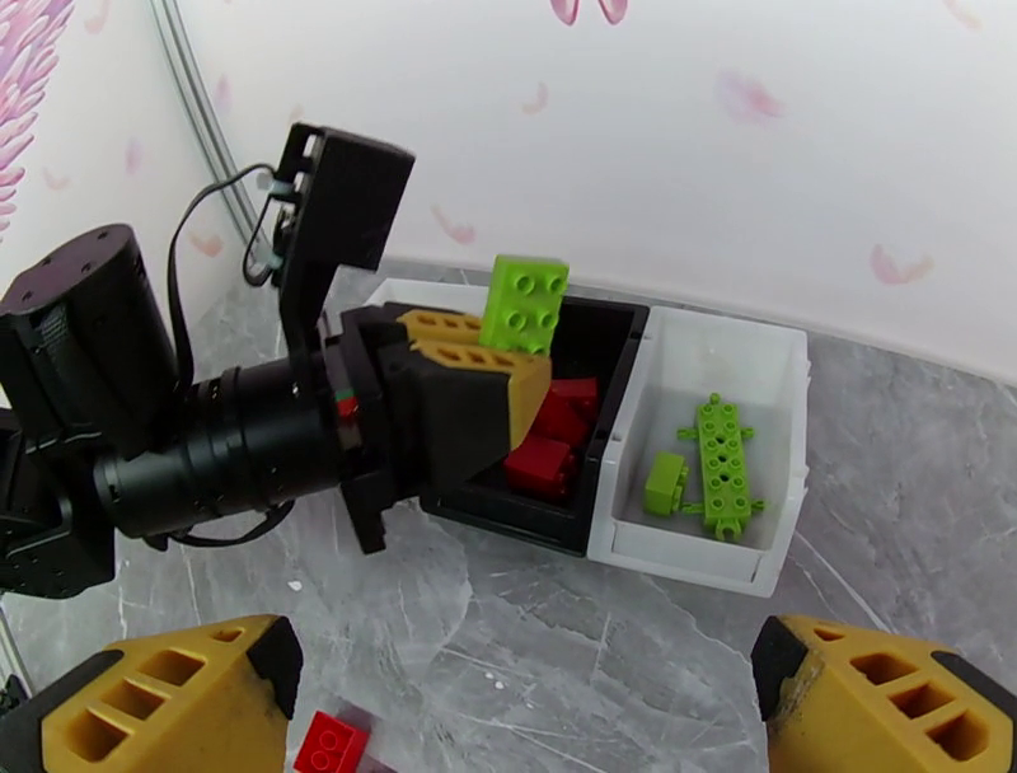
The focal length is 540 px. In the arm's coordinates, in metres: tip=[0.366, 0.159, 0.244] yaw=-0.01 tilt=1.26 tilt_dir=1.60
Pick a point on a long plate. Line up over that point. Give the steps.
Long plate: at (721, 464)
Spot straight below the gripper: (585, 751)
Error right in the picture ~ 0.109 m
Error up in the picture ~ 0.180 m
Picture right, in the arm's axes = (cos(yaw), sin(yaw)) = (cos(-0.01), sin(-0.01)) = (1.000, -0.010)
Picture up, in the arm's axes = (-sin(yaw), cos(yaw)) = (0.010, 1.000)
Move = error right * picture right + error up * picture up = 0.109 * (1.000, -0.010) + 0.180 * (0.010, 1.000) = (0.111, 0.179) m
Target = tip + move = (0.366, 0.159) + (0.111, 0.179) = (0.477, 0.338) m
Distance to move = sqrt(0.111**2 + 0.179**2) = 0.211 m
Lined up before the move (within 0.02 m)? 0.211 >= 0.02, so no
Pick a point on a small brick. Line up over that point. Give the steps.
Small brick: at (664, 483)
Spot straight below the gripper: (585, 751)
Error right in the picture ~ 0.063 m
Error up in the picture ~ 0.164 m
Picture right, in the arm's axes = (cos(yaw), sin(yaw)) = (cos(-0.01), sin(-0.01)) = (1.000, -0.010)
Picture up, in the arm's axes = (-sin(yaw), cos(yaw)) = (0.010, 1.000)
Move = error right * picture right + error up * picture up = 0.063 * (1.000, -0.010) + 0.164 * (0.010, 1.000) = (0.065, 0.163) m
Target = tip + move = (0.366, 0.159) + (0.065, 0.163) = (0.431, 0.322) m
Distance to move = sqrt(0.065**2 + 0.163**2) = 0.175 m
Lined up before the move (within 0.02 m)? 0.175 >= 0.02, so no
